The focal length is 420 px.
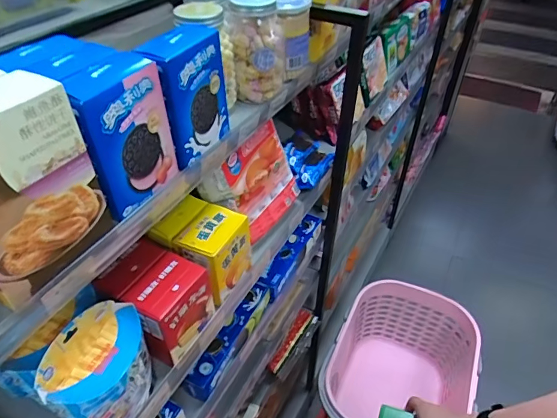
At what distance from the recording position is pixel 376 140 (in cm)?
126.1

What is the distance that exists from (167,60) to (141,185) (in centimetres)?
12.7

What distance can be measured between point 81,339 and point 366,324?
0.88m

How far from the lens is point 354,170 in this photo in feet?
3.54

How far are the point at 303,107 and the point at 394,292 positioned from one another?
0.57m

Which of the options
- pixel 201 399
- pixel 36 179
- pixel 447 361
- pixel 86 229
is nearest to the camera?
pixel 36 179

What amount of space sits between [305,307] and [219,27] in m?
0.90

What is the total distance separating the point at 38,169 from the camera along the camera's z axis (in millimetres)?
324

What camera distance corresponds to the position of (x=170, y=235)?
561 mm

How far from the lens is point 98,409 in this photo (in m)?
0.42

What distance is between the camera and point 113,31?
2.325ft

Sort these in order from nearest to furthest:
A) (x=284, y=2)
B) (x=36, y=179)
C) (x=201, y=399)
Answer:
(x=36, y=179) < (x=284, y=2) < (x=201, y=399)

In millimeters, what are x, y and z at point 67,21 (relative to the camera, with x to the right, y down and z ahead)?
(-344, -304, 692)

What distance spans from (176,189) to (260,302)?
354 millimetres

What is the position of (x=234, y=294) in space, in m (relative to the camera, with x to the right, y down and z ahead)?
(-0.063, 0.124, 0.617)

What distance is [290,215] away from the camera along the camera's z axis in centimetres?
72.6

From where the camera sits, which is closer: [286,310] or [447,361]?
[286,310]

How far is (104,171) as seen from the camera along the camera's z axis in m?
0.40

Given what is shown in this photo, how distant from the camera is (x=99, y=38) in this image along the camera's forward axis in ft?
2.34

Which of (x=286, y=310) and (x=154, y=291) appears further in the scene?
(x=286, y=310)

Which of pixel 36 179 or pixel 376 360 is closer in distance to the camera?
pixel 36 179

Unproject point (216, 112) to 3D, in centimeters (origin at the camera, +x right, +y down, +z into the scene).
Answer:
(-7.4, -11.7, 51.4)

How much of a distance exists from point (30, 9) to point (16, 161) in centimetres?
58.3
